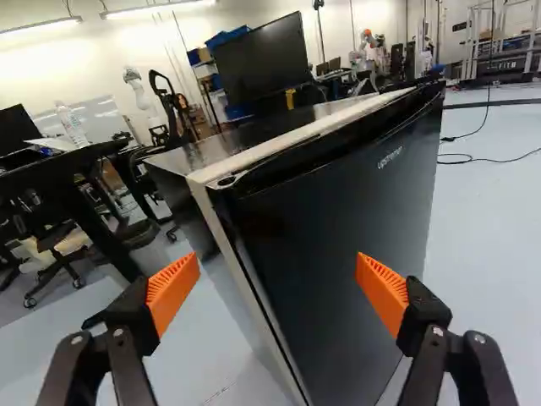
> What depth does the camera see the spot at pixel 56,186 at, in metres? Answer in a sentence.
From where the picture was taken, the spot at pixel 56,186 is about 0.711 m away.
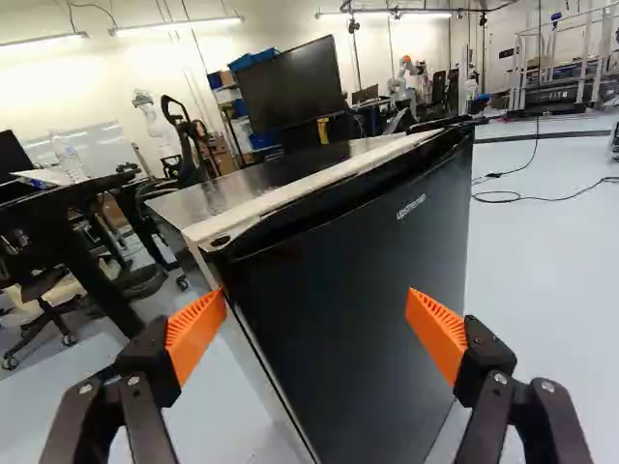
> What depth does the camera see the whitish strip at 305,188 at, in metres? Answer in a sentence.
From where the picture was taken, the whitish strip at 305,188 is about 0.224 m away.
